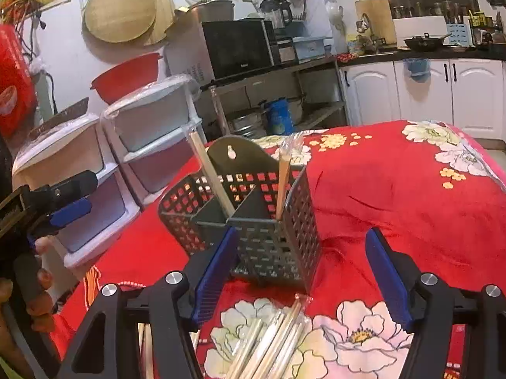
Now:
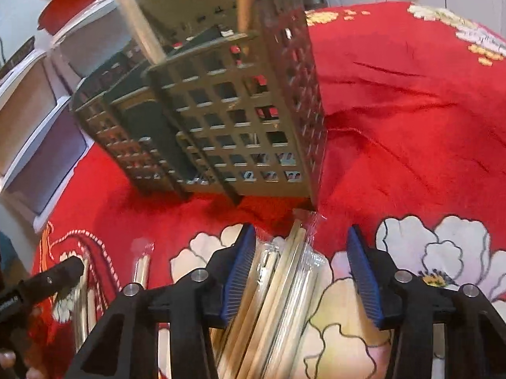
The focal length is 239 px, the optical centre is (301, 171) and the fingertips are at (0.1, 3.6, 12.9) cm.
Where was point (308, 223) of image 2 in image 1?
[302, 301]
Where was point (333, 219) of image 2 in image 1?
[317, 299]
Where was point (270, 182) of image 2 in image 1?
[284, 278]
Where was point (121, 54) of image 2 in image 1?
[191, 178]
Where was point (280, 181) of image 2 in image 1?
[290, 278]
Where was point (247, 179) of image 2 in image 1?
[272, 274]
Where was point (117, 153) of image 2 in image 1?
[186, 243]
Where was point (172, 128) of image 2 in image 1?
[233, 244]
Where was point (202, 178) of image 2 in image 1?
[244, 270]
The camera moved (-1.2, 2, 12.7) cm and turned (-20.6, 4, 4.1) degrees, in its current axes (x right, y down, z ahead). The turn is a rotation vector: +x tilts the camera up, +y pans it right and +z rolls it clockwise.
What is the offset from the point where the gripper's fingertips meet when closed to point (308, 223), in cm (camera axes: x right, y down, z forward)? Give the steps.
In image 1: (302, 301)
Lens distortion: too large to triangulate
Depth by eye ≈ 13.6 cm
Right of the camera = (x − centre x) × depth ÷ focal length = (308 − 301) × 13.6 ÷ 239 = 0.4 cm
Down from the camera = (y − centre y) × depth ÷ focal length = (223 − 171) × 13.6 ÷ 239 = 3.0 cm
Offset = (right, down, depth) − fingertips = (0.4, 3.0, 13.6) − (0.1, 3.6, 12.9) = (0.3, -0.6, 0.7) cm
If I closed now, would that point be between the fingertips? maybe
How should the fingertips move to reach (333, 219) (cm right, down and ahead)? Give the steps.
In image 1: (317, 299)
Lens distortion: too large to triangulate
Depth by eye ≈ 13.4 cm
Right of the camera = (x − centre x) × depth ÷ focal length = (333 − 301) × 13.4 ÷ 239 = 1.8 cm
Down from the camera = (y − centre y) × depth ÷ focal length = (219 − 171) × 13.4 ÷ 239 = 2.7 cm
Offset = (right, down, depth) − fingertips = (1.8, 2.7, 13.4) − (0.1, 3.6, 12.9) = (1.7, -0.9, 0.5) cm
If I closed now, would that point be between the fingertips? maybe
